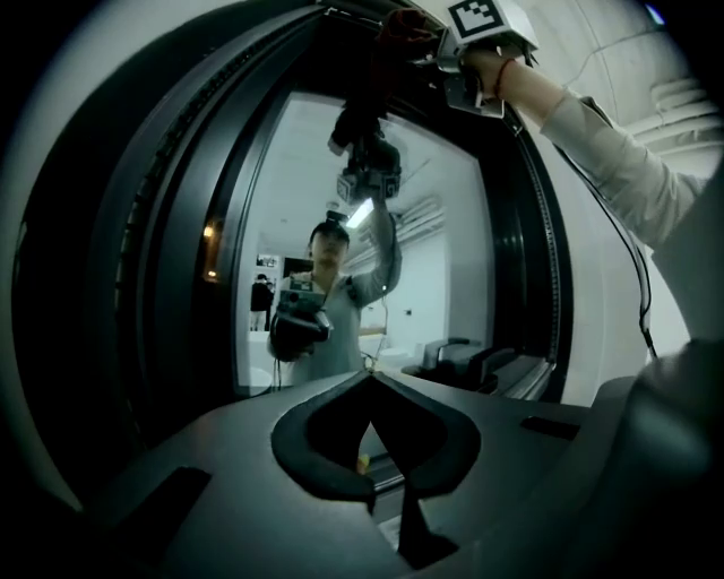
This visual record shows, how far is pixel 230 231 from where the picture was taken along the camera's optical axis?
0.180m

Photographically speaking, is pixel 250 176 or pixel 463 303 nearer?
pixel 250 176

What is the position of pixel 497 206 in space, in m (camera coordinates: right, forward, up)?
(0.442, 0.460, 0.277)

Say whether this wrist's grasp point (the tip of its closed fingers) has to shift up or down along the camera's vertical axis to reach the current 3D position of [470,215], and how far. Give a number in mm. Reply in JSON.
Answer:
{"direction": "up", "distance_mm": 338}

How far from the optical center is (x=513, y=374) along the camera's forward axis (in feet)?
0.842

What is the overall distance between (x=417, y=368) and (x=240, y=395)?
0.280m

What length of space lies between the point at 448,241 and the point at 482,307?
1.086ft

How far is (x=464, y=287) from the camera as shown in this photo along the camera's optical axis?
0.610 meters

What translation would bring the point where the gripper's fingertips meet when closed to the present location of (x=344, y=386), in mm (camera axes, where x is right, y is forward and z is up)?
(-19, -27, 1)

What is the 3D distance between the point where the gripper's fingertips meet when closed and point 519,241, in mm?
564

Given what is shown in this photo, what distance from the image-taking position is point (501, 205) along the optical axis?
442 millimetres

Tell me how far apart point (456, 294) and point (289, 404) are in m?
0.713

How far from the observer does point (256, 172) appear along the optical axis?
22.0 cm

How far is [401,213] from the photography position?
9.290 feet

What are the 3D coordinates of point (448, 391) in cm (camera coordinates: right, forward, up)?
(4.0, 7.0, -5.0)

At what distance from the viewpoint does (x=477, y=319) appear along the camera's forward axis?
53.4 cm

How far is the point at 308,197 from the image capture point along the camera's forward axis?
237.4 cm

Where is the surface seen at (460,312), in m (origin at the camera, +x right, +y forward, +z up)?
(0.375, 0.620, -0.097)

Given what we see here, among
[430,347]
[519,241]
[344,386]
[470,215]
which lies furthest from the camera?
[470,215]

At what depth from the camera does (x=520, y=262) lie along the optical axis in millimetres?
394

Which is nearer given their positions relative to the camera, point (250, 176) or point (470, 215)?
point (250, 176)

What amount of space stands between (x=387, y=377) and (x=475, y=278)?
60.8 centimetres

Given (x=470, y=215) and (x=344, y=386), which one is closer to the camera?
(x=344, y=386)

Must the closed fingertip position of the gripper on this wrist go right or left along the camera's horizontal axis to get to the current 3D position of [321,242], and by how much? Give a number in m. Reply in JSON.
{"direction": "left", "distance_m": 0.179}

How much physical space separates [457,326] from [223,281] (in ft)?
2.380

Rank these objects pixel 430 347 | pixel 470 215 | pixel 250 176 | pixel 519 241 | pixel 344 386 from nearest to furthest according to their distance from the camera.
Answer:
pixel 344 386 → pixel 250 176 → pixel 430 347 → pixel 519 241 → pixel 470 215

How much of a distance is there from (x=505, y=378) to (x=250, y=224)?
21.29 inches
